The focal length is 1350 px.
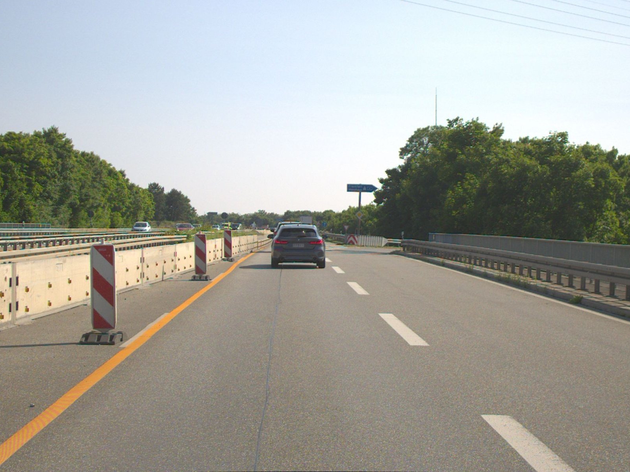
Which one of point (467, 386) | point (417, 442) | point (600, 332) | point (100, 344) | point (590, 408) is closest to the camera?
point (417, 442)

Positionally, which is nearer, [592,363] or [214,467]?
[214,467]

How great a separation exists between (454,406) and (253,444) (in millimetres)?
2715

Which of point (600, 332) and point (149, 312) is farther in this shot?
point (149, 312)

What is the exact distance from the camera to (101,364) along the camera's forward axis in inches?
552

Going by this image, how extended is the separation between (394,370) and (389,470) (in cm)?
561

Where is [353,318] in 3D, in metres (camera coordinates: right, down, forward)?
(0.61, 1.29, 21.21)

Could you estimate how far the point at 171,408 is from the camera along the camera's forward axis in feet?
35.2

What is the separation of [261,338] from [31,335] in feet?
9.64

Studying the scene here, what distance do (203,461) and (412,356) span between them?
23.2 ft

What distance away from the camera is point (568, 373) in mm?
13968

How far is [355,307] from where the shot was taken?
79.0ft

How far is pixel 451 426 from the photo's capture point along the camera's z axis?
33.5 feet

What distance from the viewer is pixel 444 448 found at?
9.08 metres

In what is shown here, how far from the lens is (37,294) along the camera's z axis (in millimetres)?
19225

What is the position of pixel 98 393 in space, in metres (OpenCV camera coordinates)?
(-1.87, 1.35, 11.64)

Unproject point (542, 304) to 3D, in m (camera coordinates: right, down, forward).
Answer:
(4.39, 1.31, 26.09)

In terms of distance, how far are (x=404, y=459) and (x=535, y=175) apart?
54.5 meters

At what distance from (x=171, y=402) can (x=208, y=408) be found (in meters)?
0.41

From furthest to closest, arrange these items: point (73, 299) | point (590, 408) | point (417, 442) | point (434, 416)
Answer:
point (73, 299) > point (590, 408) > point (434, 416) > point (417, 442)

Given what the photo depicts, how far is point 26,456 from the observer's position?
28.0 feet

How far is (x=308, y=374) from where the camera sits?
13391 millimetres
